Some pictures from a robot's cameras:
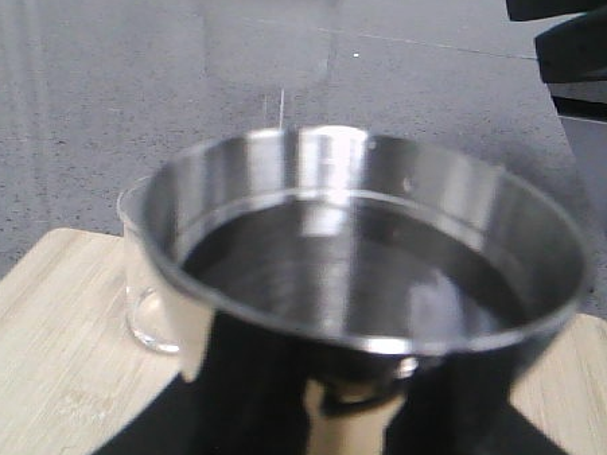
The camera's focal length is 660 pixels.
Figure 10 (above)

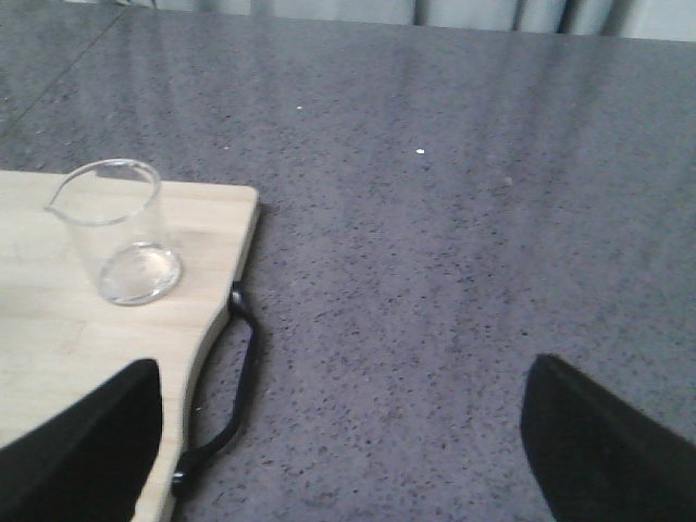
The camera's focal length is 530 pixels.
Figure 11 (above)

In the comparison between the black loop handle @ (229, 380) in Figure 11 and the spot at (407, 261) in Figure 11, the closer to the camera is the black loop handle @ (229, 380) in Figure 11.
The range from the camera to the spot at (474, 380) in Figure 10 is 6.2cm.
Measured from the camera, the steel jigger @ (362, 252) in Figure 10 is 11.6cm away.
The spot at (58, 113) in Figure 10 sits 49.2cm from the camera.
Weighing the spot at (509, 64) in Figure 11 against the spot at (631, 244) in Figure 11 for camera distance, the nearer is the spot at (631, 244) in Figure 11.
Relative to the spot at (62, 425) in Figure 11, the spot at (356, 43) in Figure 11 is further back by 47.4cm.
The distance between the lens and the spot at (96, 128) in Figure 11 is 43.0cm.
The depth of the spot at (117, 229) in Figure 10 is 37.6cm.
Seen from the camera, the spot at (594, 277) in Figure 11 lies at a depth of 32.8cm.
